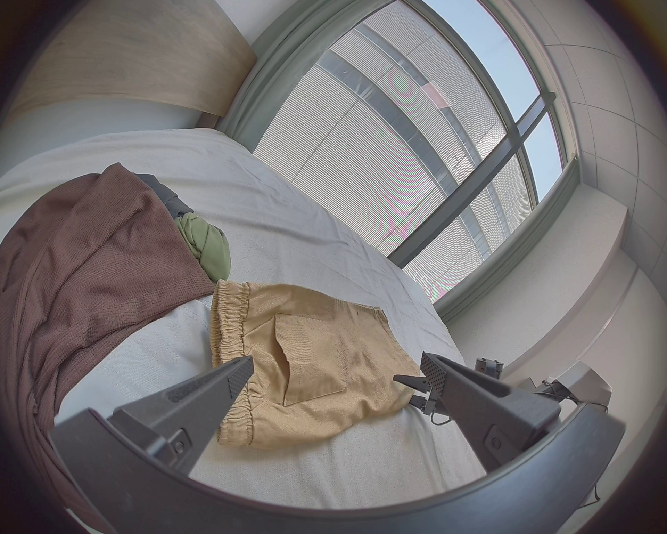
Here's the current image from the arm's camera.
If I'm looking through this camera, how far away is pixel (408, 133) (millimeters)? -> 957 millimeters.
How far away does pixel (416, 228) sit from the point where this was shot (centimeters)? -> 138.5 centimeters.
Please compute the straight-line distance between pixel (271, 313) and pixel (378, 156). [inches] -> 47.5 inches.
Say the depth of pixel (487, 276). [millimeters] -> 1445 millimeters.
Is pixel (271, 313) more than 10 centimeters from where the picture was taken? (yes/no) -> Yes.
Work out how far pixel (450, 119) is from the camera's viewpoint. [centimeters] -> 89.3 centimeters.
